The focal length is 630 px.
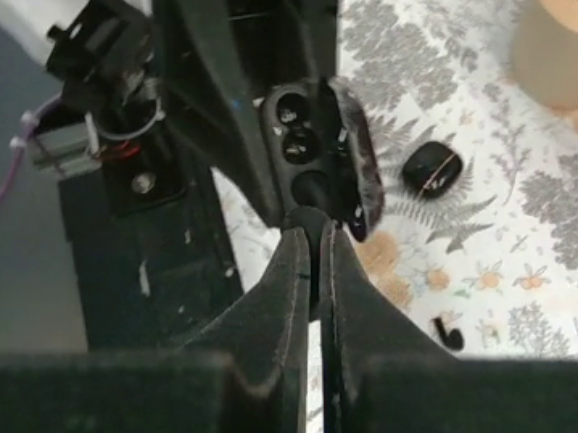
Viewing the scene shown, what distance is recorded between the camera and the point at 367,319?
0.091 metres

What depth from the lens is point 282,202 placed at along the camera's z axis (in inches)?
9.84

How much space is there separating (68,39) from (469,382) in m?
0.494

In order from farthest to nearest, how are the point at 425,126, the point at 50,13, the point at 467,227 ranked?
the point at 425,126
the point at 467,227
the point at 50,13

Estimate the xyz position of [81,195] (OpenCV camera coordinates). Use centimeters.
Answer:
(-18.9, -2.0, 58.7)

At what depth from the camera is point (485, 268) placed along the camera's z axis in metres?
0.526

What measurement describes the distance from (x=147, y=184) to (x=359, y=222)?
0.372 metres

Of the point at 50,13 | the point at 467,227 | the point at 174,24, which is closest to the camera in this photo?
the point at 174,24

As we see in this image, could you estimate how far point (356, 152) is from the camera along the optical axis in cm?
23.7

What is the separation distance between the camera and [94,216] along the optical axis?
57.8 cm

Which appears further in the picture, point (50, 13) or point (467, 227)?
point (467, 227)

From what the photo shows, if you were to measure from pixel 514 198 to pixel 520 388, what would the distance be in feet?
1.803

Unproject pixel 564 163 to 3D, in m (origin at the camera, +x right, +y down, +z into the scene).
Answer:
(0.250, -0.048, 0.559)

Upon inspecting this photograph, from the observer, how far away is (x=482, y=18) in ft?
2.082

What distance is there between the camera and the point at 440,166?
0.541 meters

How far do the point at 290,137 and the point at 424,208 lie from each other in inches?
12.79

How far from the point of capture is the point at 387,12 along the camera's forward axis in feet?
2.125

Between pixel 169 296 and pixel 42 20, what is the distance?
0.240 metres

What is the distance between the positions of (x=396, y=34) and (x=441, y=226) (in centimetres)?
21.6

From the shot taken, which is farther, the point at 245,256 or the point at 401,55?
the point at 401,55

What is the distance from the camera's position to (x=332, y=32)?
260 millimetres

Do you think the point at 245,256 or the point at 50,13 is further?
the point at 245,256

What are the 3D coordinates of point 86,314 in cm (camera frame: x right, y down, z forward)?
(-16.7, 8.0, 54.1)
